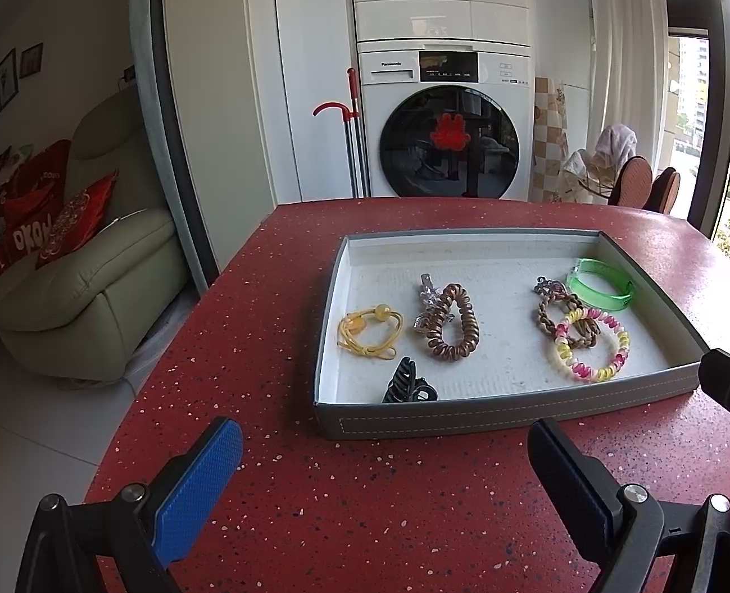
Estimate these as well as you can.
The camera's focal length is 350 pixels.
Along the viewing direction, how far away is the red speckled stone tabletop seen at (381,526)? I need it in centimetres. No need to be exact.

Looks like 15 cm.

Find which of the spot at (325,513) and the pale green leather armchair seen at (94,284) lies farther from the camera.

The more distant is the pale green leather armchair seen at (94,284).

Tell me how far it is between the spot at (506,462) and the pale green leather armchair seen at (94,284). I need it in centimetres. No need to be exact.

Estimated: 94 cm.

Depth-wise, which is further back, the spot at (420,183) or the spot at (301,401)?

The spot at (420,183) is the farther one.

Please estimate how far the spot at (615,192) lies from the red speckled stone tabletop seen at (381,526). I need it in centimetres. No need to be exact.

Around 99 cm.

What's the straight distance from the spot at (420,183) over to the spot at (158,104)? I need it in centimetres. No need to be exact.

93 cm or so.

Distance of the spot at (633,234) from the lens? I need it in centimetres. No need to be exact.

Maybe 39 cm.

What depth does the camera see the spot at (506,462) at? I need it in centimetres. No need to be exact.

17 cm from the camera.

